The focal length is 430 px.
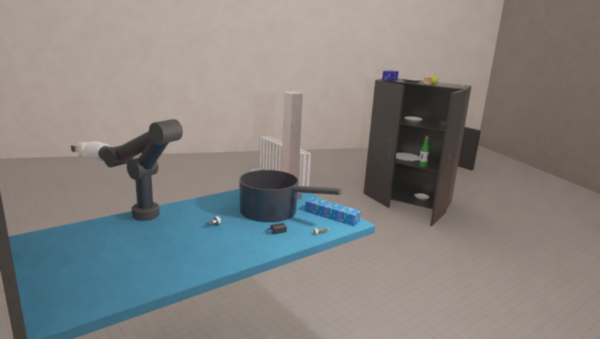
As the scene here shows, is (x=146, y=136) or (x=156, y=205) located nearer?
(x=146, y=136)

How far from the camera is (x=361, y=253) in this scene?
8.473ft

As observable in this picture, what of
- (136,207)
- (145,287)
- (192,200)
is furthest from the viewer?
(192,200)

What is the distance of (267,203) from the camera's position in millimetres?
1367

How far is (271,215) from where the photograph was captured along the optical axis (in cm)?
138.2

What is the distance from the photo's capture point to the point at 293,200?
142.1cm

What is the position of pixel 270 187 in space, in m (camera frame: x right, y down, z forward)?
(-0.107, 0.065, 1.556)

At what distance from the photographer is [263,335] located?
185.1cm

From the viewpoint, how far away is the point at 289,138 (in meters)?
2.95

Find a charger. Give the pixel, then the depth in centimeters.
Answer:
(277, 228), 130.8 centimeters

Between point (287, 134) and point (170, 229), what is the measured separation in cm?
173.1

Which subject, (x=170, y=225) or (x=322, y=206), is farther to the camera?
(x=322, y=206)

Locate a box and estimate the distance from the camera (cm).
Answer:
[332,211], 142.3 cm

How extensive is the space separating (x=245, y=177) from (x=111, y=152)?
17.32 inches

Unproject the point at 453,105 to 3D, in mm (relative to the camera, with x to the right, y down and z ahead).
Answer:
(992, -413, 2764)

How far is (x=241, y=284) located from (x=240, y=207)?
90.7 cm

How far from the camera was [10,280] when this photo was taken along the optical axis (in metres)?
0.77

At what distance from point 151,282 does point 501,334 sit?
1625 mm

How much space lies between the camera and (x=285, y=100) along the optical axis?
2.92m

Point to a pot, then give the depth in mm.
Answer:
[273,199], 1364 mm
